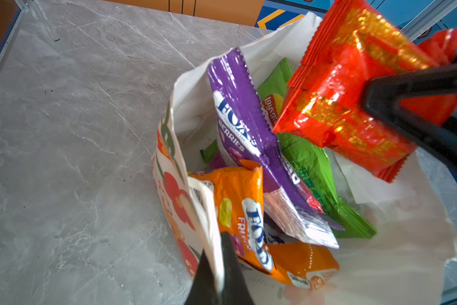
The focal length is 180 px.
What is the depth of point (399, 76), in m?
0.088
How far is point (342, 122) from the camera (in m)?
0.108
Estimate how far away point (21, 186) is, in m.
0.282
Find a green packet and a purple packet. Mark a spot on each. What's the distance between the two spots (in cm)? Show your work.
Green packet: pixel (308, 158), depth ≈ 17.0 cm
Purple packet: pixel (248, 140), depth ≈ 11.0 cm
Gap in the image plane ≈ 6.7 cm
Depth gap = 17.0 - 11.0 = 6.0 cm
Straight-line distance = sqrt(gap in the image plane^2 + depth gap^2) = sqrt(6.7^2 + 6.0^2) = 9.0 cm
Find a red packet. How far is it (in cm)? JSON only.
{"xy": [359, 49], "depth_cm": 9.8}
